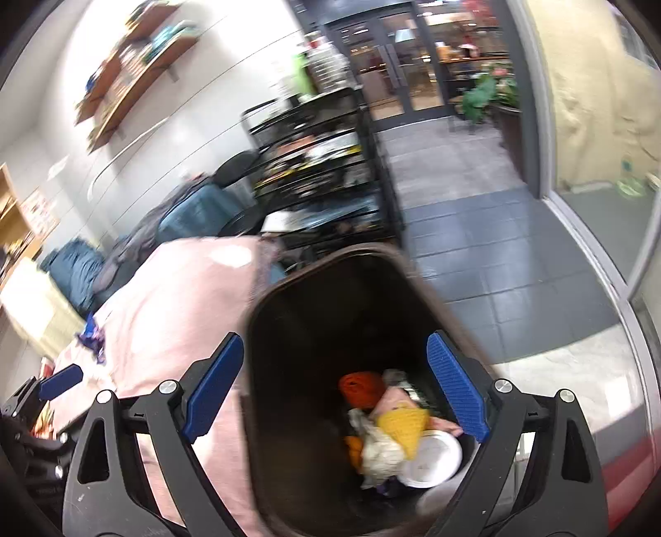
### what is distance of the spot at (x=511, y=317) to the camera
77.2 cm

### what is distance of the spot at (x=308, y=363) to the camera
37.7 cm

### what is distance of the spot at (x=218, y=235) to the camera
117.3 cm

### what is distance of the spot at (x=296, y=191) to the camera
64.1 cm

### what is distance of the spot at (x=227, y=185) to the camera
123.4 cm

